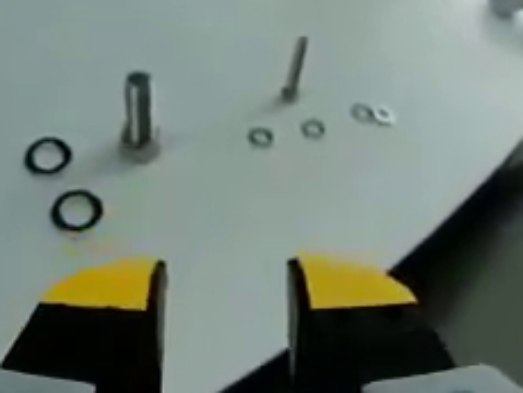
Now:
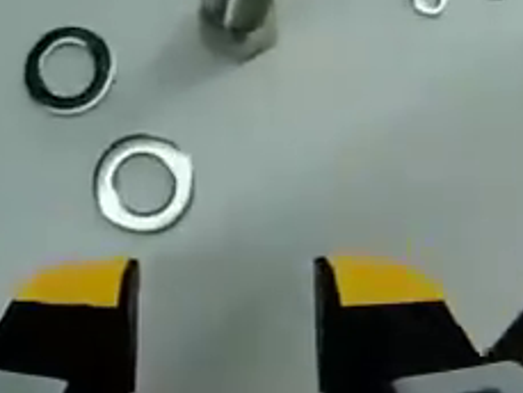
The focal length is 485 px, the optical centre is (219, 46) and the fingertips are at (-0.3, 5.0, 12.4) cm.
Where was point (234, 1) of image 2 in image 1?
[130, 120]
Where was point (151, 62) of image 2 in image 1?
[91, 158]
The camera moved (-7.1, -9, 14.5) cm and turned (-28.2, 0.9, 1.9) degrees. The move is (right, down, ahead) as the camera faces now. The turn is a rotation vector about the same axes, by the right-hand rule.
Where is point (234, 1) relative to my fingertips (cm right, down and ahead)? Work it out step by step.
Match in image 1: (130, 120)
Lens distortion: small
Without the rotation = (130, 120) rotated by (28.2, -0.9, -1.9) degrees = (116, -123)
Parallax in y = -123 - 1 = -124 px
Pixels from centre = -123 - 46 = -169 px
Depth = (focal length * move down - pixels from centre * move ahead) / parallax = (485 * (-9) - (-169) * 14.5) / (-124) = (-4365 - (-2450.5)) / (-124) = -1914.5 / (-124) = 15.4 cm
Right of the camera = (x - centre x) * depth / focal length = (234 - 219) * 15.4 / 485 = 0.5 cm
Down from the camera = (y - centre y) * depth / focal length = (1 - 46) * 15.4 / 485 = -1.4 cm
From the fingertips = (right, down, depth) - fingertips = (0.5, -1.4, 15.4) - (-0.3, 5.0, 12.4) = (0.8, -6.4, 3.0) cm
Would closing now pinch that exact spot? no
